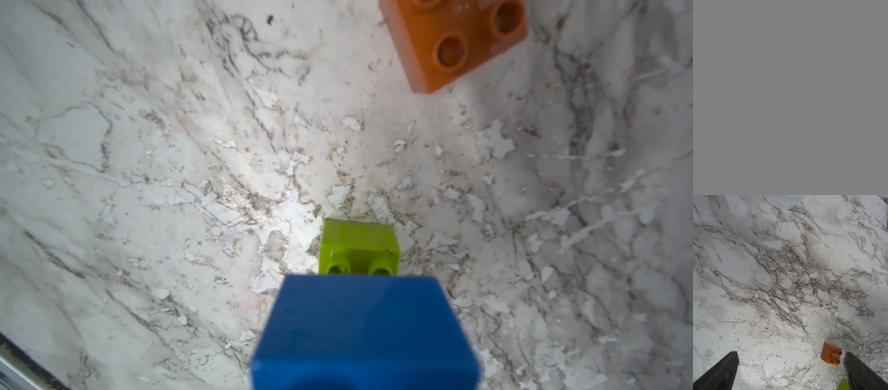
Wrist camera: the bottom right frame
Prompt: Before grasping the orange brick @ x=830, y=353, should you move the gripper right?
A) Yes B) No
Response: A

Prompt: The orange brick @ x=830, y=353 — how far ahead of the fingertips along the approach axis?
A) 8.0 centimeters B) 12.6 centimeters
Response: A

